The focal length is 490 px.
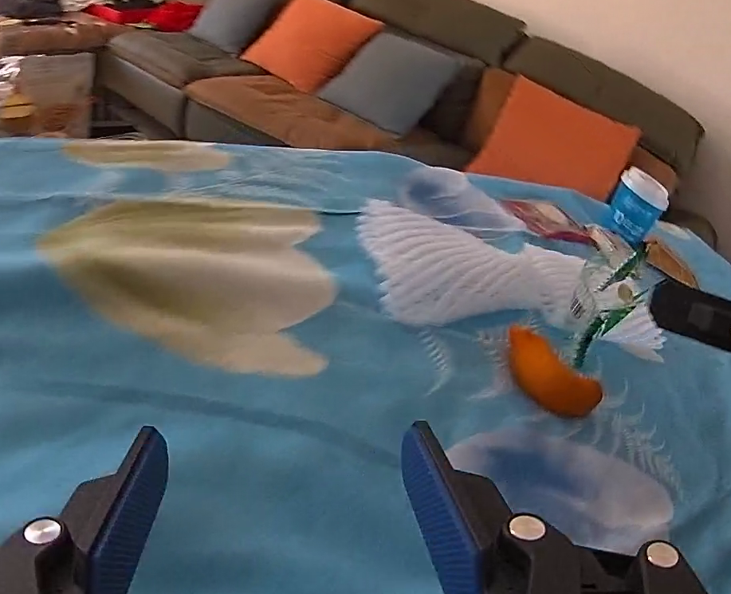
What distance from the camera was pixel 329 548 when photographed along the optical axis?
15.3 centimetres

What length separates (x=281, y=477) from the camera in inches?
6.74

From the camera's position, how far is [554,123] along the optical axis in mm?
1351

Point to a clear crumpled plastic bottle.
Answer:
[602,293]

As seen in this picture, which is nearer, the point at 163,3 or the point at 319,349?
the point at 319,349

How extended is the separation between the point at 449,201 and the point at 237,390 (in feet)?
0.939

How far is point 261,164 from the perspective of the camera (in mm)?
363

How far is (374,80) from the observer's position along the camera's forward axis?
1599mm

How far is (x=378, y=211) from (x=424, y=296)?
3.67 inches

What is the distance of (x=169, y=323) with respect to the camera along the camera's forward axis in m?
0.210

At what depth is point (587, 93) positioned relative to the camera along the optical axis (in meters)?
1.373

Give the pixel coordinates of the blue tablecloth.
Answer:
(40, 368)

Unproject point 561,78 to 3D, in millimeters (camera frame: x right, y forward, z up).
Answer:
(666, 1414, 705)

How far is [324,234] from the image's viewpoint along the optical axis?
0.316 meters

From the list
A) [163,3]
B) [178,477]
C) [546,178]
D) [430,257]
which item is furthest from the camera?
[163,3]

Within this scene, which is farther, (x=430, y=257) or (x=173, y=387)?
(x=430, y=257)

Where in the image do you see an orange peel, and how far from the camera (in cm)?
(552,380), 25.3 cm

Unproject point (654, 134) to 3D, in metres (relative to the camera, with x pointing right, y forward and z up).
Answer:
(0.930, 1.296, 0.503)

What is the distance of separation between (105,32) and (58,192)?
223.5 centimetres

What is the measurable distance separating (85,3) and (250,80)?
146.2 cm
